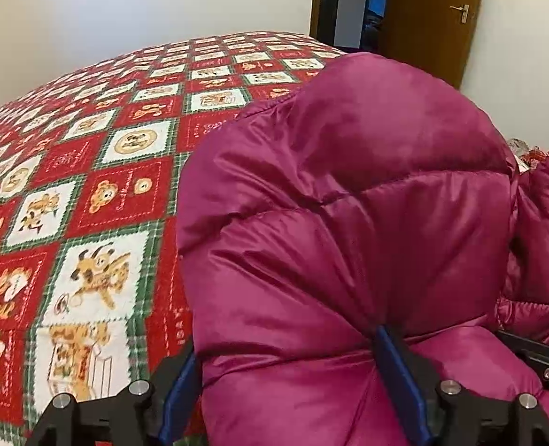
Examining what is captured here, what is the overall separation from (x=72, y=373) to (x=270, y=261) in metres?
0.132

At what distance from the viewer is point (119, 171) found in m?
0.253

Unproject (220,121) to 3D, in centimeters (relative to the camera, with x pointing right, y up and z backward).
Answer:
(-6.2, 11.8, -31.8)

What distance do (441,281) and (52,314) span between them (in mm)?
222

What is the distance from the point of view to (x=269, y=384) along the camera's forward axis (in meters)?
0.082

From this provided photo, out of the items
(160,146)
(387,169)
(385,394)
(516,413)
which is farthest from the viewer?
(160,146)

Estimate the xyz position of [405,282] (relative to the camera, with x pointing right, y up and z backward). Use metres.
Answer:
(0.055, -0.024, -0.110)

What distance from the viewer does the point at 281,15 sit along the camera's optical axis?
165.8cm

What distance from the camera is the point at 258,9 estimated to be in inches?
62.20

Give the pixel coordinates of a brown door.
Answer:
(435, 1)

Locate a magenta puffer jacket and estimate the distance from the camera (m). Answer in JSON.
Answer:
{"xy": [360, 235], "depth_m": 0.109}

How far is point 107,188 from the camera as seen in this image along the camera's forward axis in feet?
0.770

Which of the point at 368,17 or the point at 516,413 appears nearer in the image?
the point at 516,413

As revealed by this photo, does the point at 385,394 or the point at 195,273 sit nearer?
the point at 385,394

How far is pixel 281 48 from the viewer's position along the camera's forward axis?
25.62 inches

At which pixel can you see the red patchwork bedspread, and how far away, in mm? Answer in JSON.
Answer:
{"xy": [55, 212], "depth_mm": 214}

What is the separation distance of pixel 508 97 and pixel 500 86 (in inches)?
3.76

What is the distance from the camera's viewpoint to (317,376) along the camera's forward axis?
0.088 meters

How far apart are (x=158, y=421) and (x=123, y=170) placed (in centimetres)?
24.8

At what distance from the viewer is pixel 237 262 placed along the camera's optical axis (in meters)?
0.108
